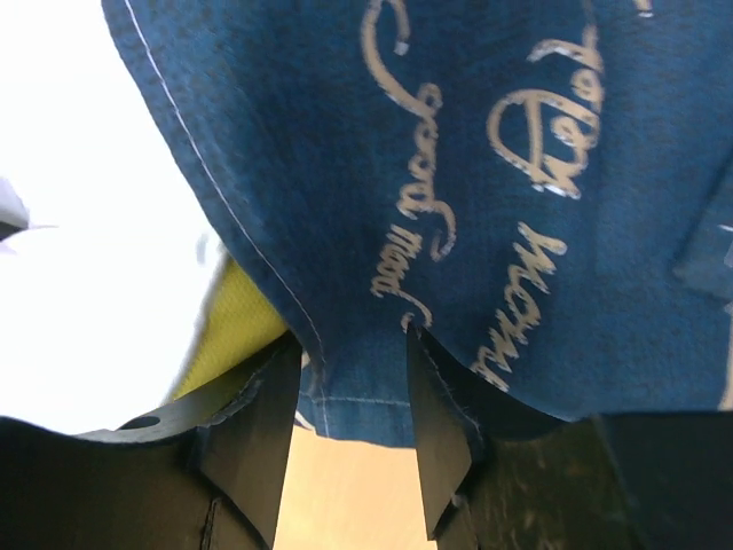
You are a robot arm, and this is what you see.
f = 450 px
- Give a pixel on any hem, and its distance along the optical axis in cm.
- (344, 403), 16.8 cm
